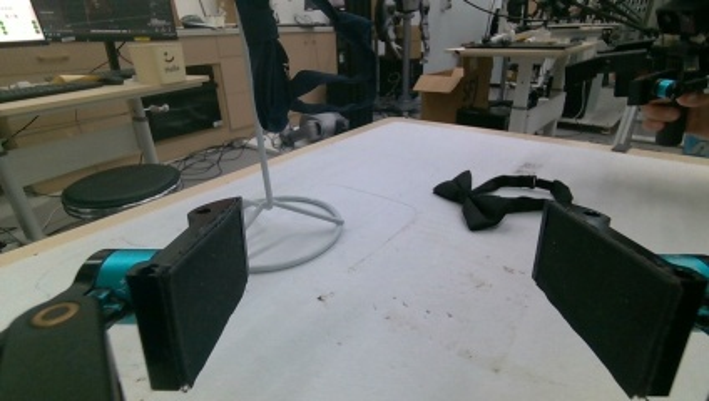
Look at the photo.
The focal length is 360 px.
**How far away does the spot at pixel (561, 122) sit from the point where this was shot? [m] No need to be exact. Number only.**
2.90

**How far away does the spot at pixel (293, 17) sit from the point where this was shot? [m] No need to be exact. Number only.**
3.18

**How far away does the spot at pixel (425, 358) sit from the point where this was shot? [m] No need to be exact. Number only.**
0.21

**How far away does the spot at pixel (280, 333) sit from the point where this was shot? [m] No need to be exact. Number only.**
0.23

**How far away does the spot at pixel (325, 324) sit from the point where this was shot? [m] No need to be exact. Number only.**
0.23

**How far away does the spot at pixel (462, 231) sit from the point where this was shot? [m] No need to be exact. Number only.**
0.34

